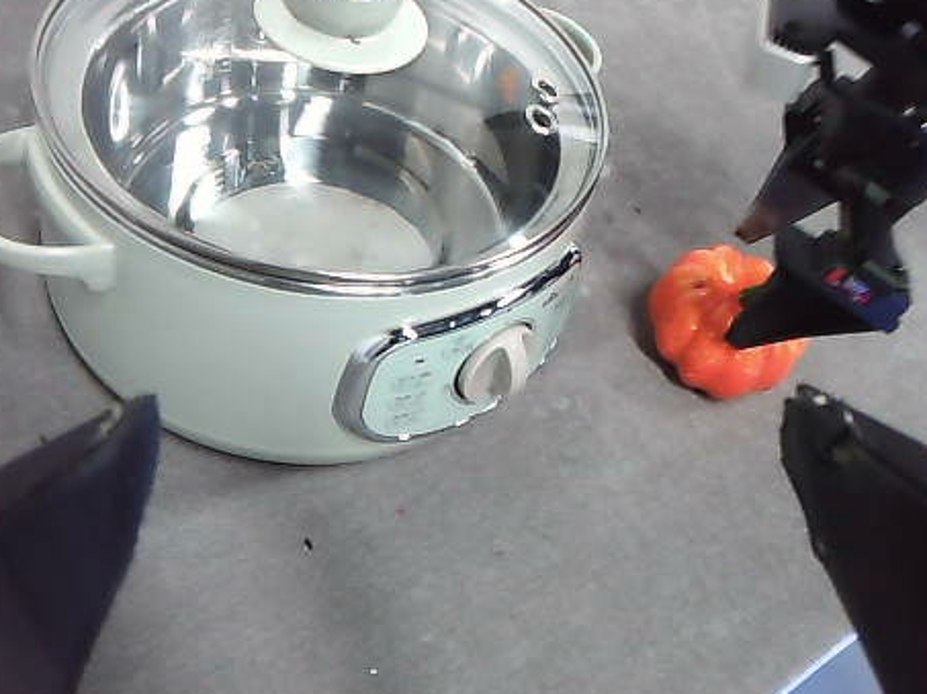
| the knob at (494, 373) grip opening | 0.033m |
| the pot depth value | 0.524m |
